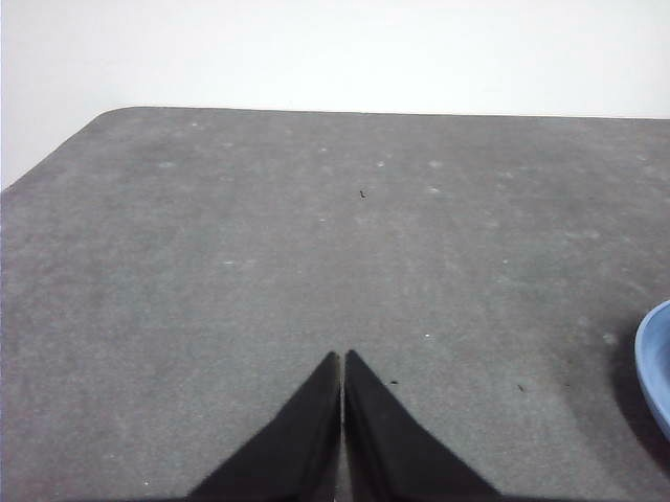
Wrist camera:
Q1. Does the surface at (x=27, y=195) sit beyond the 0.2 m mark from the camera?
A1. Yep.

